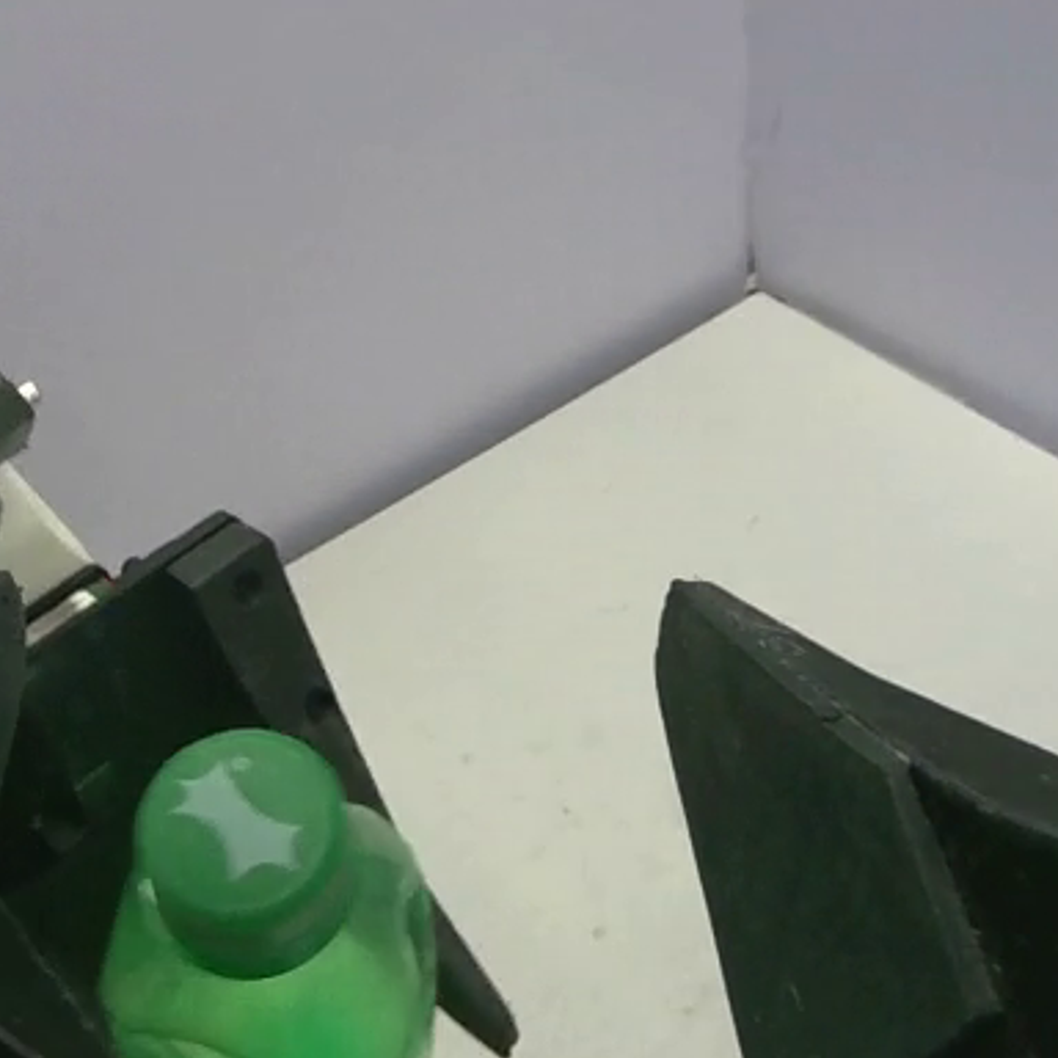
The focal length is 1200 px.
Measured from the camera's view, what's the offset of the green bottle located at (268,973) from the green cap located at (243,847) in left/right, up/down and forward/back? Answer in centimeters.
0.3 right, then 2.3 down, then 1.1 forward
I'm curious, is the green cap located at (243,847) narrower than 5 centimetres?
Yep
